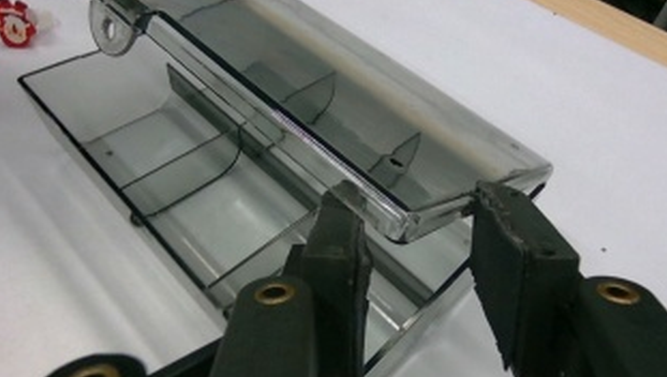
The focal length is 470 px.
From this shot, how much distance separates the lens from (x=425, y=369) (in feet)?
0.57

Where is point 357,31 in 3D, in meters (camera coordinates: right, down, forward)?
(0.017, -0.106, 0.315)

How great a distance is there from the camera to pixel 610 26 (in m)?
0.38

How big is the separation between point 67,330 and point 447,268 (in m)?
0.15

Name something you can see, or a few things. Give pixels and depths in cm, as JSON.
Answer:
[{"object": "divided tray", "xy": [142, 151], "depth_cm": 24.0}]

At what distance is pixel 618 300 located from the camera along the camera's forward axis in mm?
61

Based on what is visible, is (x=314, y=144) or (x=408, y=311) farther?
(x=408, y=311)

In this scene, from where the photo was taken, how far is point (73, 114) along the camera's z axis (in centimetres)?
23.0

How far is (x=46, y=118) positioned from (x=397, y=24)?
220mm

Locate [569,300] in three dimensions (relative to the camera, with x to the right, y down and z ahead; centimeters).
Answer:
(3.6, 1.7, 6.7)

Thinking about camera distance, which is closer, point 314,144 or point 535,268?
point 535,268

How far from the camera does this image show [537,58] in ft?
1.00

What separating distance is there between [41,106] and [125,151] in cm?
5.1

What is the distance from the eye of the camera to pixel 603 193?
23.2 centimetres

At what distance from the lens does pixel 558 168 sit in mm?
243

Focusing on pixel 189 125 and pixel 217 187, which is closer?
pixel 217 187

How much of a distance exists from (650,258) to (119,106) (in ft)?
0.89

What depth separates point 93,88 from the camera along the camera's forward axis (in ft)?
0.74
